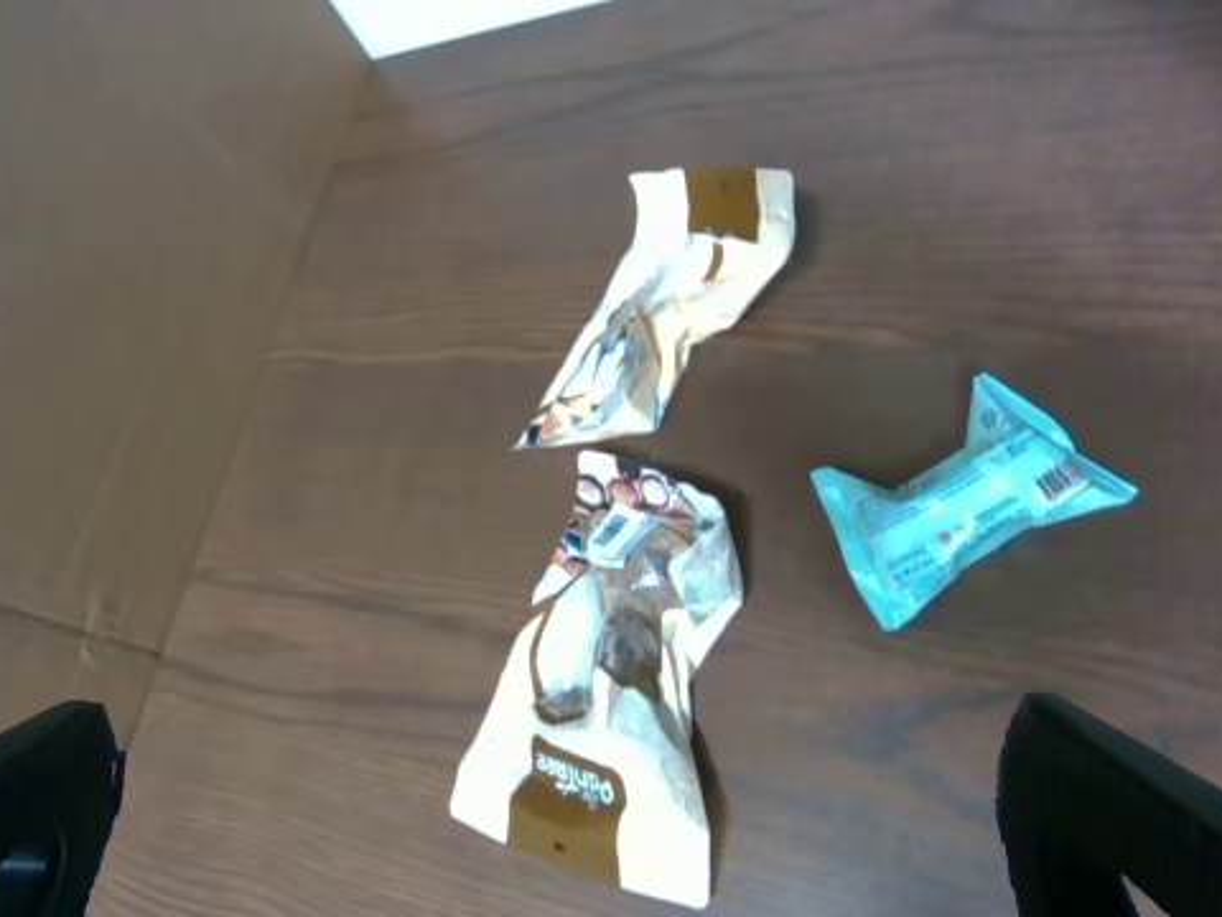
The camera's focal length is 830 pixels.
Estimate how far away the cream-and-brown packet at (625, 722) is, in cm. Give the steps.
True size ≈ 20.1 cm
Opposite edges: (571, 866), (712, 497)
Size in pixels = √((712 − 571)² + (866 − 497)²) = 395 px
Depth = focal length × true size / size in pixels = 830 × 20.1 / 395 = 42.2 cm
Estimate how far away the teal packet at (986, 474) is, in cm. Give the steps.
True size ≈ 11.3 cm
Opposite edges: (844, 552), (1065, 432)
Size in pixels = √((1065 − 844)² + (552 − 432)²) = 251 px
Depth = focal length × true size / size in pixels = 830 × 11.3 / 251 = 37.4 cm
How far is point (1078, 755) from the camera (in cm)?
7.9
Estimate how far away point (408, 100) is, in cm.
77.0
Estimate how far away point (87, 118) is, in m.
0.566
